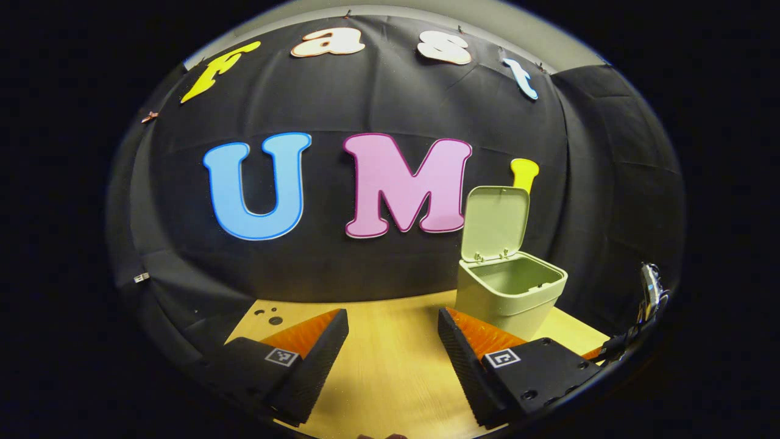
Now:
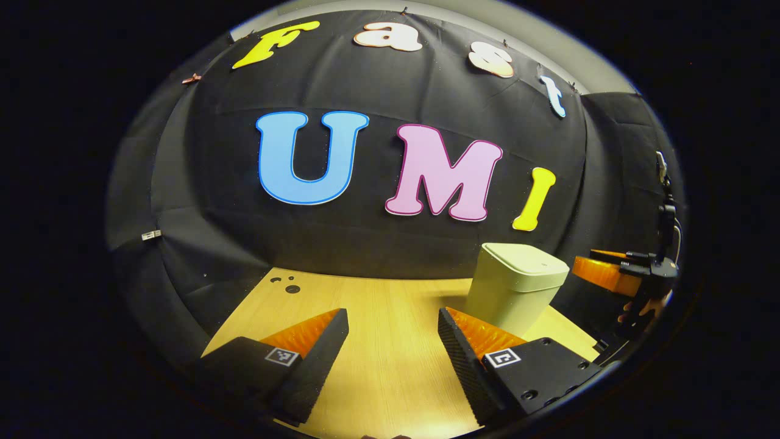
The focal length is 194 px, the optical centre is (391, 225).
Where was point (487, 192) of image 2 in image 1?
[461, 197]
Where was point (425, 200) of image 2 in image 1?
[389, 218]
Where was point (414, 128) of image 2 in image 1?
[363, 138]
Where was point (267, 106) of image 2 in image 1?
[211, 140]
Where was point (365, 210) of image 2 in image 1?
[326, 237]
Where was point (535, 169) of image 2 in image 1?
[513, 161]
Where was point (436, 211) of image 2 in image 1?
[405, 227]
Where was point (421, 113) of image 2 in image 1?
[370, 119]
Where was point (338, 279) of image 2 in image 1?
[320, 307]
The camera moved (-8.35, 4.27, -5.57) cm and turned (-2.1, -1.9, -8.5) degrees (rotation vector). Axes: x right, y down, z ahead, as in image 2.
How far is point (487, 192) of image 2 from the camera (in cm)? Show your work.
Match in image 1: (461, 197)
Lens distortion: too large to triangulate
Estimated depth ≈ 58.6 cm
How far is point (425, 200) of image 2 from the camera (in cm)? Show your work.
Match in image 1: (389, 218)
Lens distortion: small
Corrected for the turn = (389, 218) rotated by (2.1, 1.9, 8.5) degrees = (397, 211)
Parallax in x = 397 - 425 = -28 px
Pixels from centre = 397 - 391 = 6 px
Depth = (focal length × move right - pixels from centre × move ahead) / parallax = (194 × (-8.35) - 6 × (-5.57)) / (-28) = (-1619.9 - (-33.42)) / (-28) = -1586.48 / (-28) = 56.7 cm
